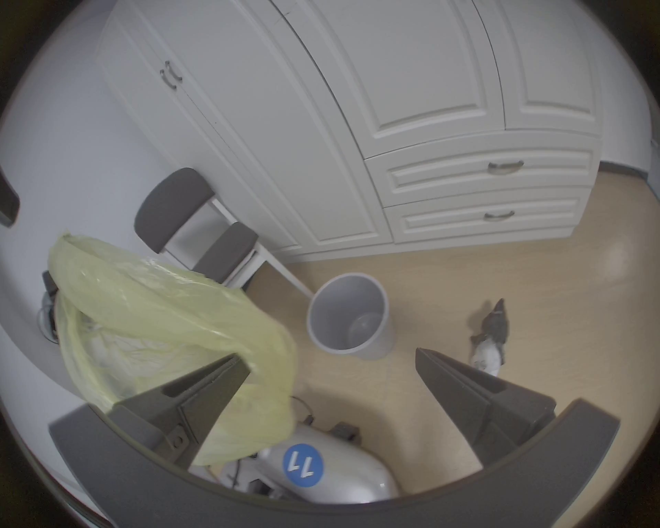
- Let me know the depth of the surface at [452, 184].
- The camera is 432 millimeters from the surface at [452, 184].
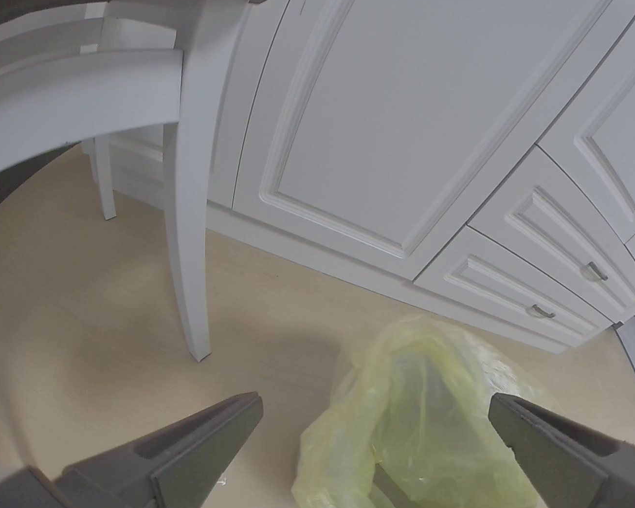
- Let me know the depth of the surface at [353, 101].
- The camera is 323 millimeters from the surface at [353, 101].
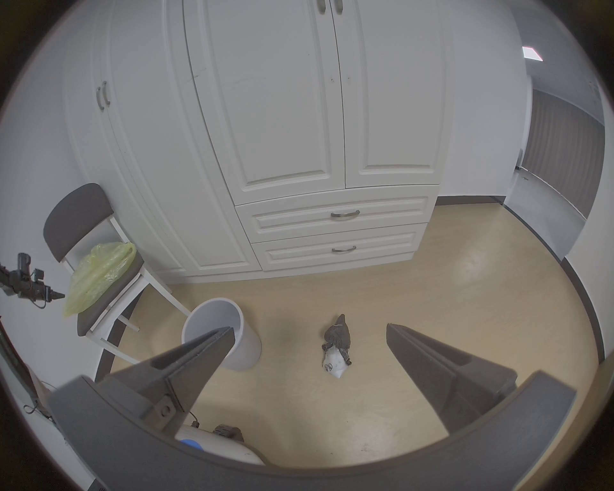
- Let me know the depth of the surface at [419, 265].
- The camera is 794 millimeters from the surface at [419, 265].
